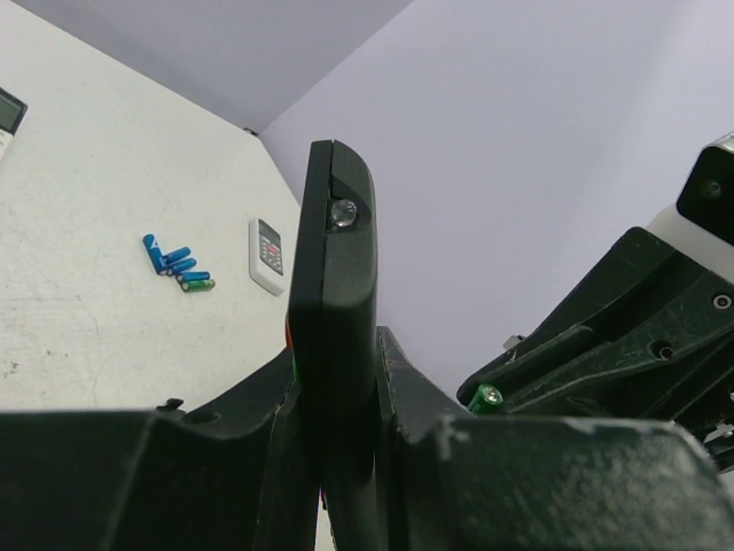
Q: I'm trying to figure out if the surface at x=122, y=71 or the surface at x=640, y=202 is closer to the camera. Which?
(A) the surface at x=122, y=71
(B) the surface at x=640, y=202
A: (A)
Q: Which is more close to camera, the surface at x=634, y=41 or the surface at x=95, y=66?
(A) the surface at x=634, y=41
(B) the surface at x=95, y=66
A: (B)
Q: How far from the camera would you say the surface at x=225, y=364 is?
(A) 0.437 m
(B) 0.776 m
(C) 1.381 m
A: (A)
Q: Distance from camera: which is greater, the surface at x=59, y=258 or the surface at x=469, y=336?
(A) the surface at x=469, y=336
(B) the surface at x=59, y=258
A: (A)
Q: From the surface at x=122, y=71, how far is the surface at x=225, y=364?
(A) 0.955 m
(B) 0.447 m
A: (B)
